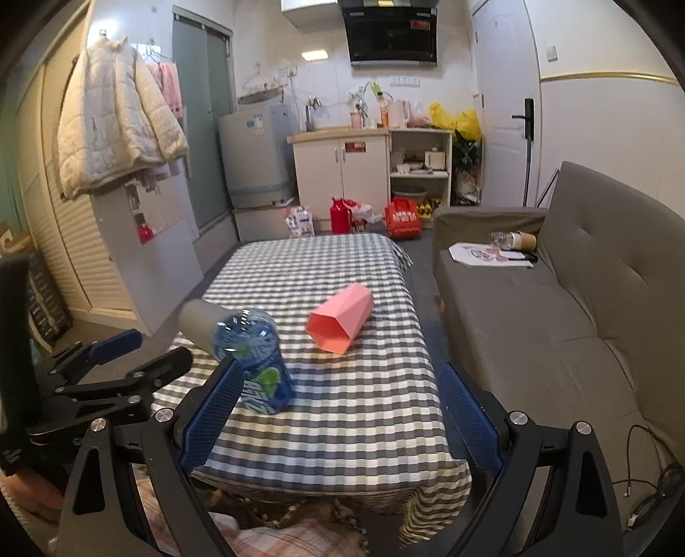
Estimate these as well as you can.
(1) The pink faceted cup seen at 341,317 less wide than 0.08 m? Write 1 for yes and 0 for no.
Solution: 1
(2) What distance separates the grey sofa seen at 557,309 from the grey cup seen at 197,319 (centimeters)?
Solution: Around 96.1 cm.
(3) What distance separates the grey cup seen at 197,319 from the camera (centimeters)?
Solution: It's about 32.8 cm away.
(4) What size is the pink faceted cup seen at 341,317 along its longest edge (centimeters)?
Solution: About 10.9 cm.
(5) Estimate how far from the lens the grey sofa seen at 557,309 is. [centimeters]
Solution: Somewhere near 65.2 cm.
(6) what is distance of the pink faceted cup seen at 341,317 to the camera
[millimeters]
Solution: 322 mm.
